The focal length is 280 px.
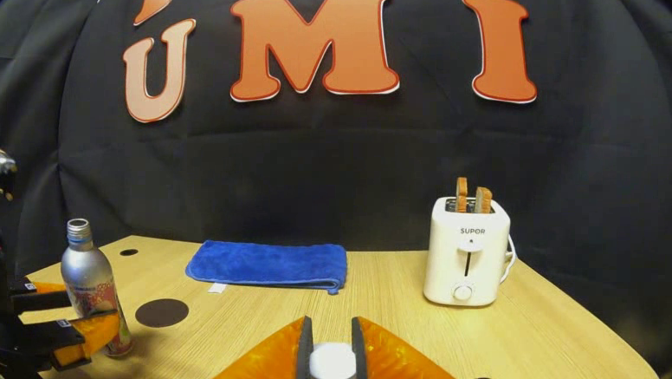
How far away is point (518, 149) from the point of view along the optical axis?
19.32 inches

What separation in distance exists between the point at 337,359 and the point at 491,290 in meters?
0.350

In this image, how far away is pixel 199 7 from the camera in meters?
0.504

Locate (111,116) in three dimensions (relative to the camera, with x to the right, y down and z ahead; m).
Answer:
(-0.698, -0.269, 0.620)

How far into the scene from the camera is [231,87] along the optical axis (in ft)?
1.833

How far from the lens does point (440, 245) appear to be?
387 millimetres

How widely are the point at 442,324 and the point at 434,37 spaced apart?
1.915 ft

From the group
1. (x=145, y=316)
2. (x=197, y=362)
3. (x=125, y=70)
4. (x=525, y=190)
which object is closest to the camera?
(x=197, y=362)

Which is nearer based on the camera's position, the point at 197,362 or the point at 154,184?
the point at 197,362

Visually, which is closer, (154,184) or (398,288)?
(398,288)

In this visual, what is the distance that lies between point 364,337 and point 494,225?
11.93 inches

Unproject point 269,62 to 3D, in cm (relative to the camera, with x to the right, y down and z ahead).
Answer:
(-14.1, -31.4, 53.2)

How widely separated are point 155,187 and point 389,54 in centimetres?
70.9

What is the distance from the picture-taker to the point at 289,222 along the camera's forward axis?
0.639m

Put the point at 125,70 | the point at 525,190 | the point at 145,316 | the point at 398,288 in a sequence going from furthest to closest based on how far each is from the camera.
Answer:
the point at 125,70 > the point at 525,190 > the point at 398,288 > the point at 145,316

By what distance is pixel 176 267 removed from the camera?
0.533m

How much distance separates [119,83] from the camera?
0.587 metres

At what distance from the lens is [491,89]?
0.462 metres

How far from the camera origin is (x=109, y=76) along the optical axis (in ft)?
1.922

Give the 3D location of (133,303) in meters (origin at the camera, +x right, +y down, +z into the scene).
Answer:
(-0.363, 0.228, 0.356)

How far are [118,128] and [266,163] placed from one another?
0.526m

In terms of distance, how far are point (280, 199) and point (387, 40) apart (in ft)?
1.505

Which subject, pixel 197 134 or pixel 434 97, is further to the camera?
pixel 197 134
